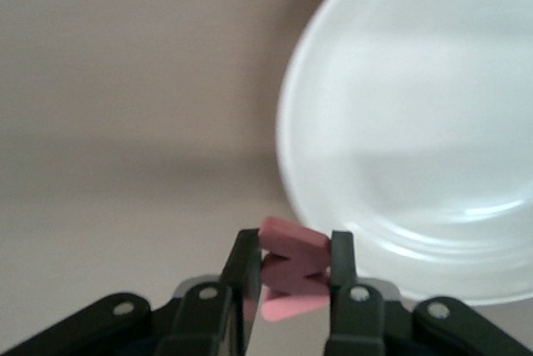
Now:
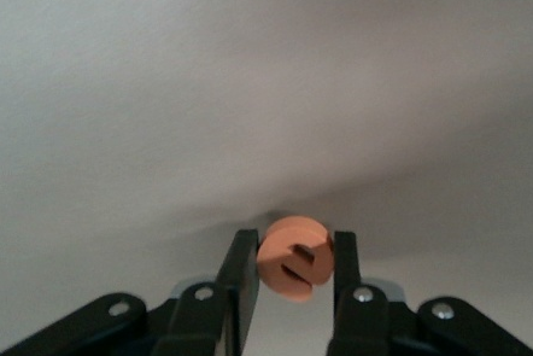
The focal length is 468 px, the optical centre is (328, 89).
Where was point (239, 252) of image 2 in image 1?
on the gripper
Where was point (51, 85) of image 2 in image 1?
out of view
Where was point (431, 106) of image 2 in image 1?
out of view
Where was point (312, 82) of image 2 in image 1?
out of view
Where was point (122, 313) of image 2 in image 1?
on the gripper
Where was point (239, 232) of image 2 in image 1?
on the gripper
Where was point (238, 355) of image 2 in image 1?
on the gripper
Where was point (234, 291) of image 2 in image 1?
on the gripper
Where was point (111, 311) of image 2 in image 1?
on the gripper
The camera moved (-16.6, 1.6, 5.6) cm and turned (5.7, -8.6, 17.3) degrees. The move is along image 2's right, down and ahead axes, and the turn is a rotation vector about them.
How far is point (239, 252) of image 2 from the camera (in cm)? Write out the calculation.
Match in image 1: it moves with the camera, so can't triangulate
Depth by eye ≈ 14.2 cm
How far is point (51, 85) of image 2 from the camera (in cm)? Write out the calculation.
Match in image 1: out of view, so can't triangulate
Depth by eye ≈ 15.6 cm
